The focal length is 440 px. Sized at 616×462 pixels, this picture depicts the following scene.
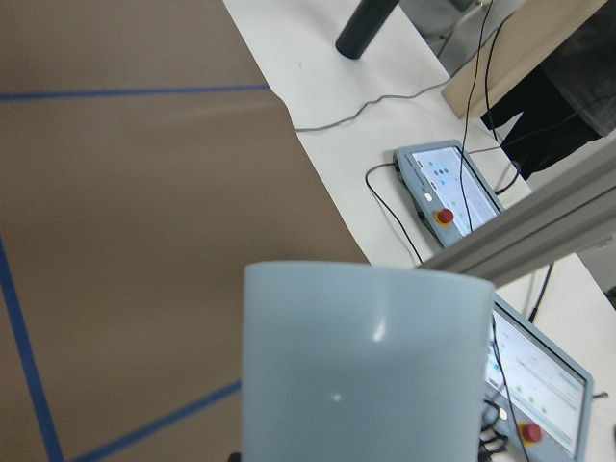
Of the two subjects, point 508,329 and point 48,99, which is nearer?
point 48,99

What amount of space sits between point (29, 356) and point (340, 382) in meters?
0.375

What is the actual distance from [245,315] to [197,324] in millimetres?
353

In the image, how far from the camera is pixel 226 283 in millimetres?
494

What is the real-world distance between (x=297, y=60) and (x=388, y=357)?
852 mm

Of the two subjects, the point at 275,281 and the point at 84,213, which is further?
the point at 84,213

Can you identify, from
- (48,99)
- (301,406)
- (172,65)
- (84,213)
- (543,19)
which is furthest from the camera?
(543,19)

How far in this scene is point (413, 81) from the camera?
101.4 cm

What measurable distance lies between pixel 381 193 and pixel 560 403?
479 millimetres

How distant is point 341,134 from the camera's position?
840 mm

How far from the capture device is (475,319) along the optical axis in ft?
0.384

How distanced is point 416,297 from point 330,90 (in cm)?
82.4

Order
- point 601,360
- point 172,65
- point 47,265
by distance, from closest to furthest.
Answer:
point 47,265, point 172,65, point 601,360

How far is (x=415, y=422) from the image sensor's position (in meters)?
0.109

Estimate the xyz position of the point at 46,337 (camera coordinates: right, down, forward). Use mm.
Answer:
(-231, 95, 391)

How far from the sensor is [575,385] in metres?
0.808

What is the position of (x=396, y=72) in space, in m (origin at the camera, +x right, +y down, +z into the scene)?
(0.195, -0.351, 0.996)

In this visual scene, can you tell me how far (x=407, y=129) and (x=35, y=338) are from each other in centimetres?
75.8

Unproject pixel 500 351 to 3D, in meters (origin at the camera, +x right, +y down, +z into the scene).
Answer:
(0.329, 0.210, 0.763)

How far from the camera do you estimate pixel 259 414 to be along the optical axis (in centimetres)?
11.6

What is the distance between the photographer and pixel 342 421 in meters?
0.106

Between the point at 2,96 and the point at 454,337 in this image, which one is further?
the point at 2,96

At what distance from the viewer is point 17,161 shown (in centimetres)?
43.8
